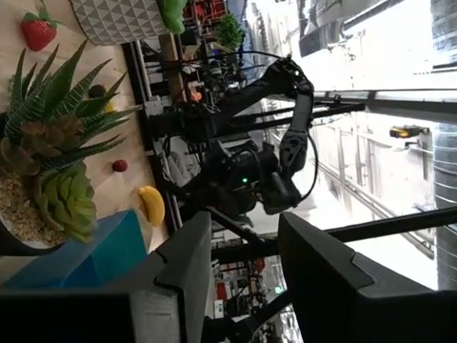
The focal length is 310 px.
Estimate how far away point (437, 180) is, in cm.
235.8
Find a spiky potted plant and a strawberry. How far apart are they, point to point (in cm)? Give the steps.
Spiky potted plant: pixel (15, 205), depth ≈ 19.4 cm
Strawberry: pixel (39, 27), depth ≈ 32.9 cm
Offset in the image plane ≈ 19.0 cm
Depth offset = 32.9 − 19.4 = 13.5 cm
Total distance = √(offset in the image plane² + depth offset²) = √(19.0² + 13.5²) = 23.3 cm
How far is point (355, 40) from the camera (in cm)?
336.3
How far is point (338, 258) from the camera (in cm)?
7.1
